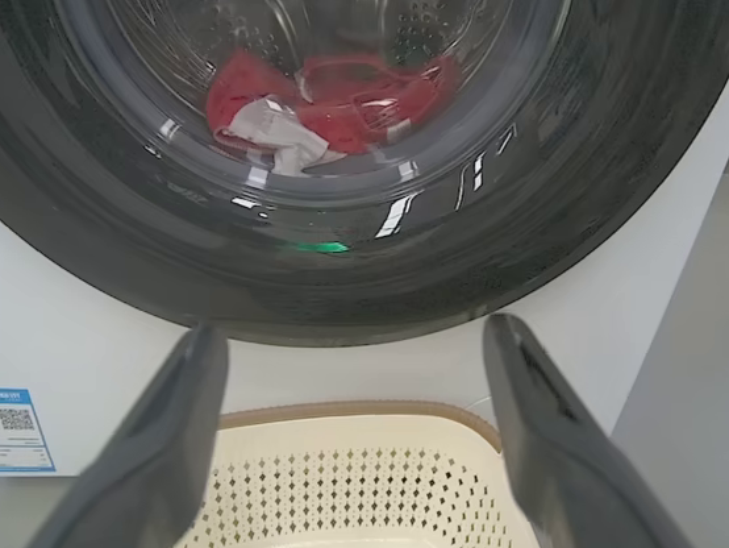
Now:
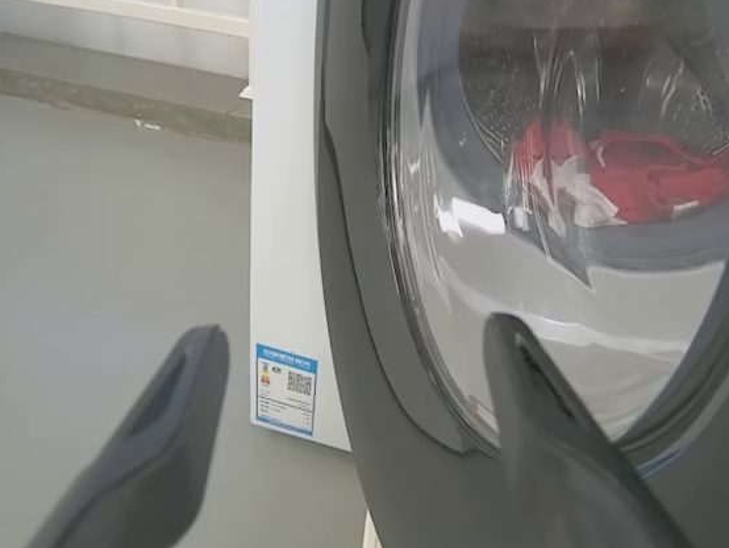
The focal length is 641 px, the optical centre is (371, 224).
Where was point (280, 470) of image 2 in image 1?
[24, 520]
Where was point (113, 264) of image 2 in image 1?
out of view
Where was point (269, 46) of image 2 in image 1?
out of view
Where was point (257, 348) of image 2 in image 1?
out of view
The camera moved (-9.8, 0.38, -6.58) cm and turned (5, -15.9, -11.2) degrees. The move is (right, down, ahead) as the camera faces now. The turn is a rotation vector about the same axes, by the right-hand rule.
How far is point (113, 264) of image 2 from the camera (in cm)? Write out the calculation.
Match in image 1: out of view, so can't triangulate
Depth by eye ≈ 94.2 cm
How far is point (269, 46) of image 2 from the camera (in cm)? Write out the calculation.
Match in image 1: out of view, so can't triangulate
Depth by eye ≈ 48.2 cm
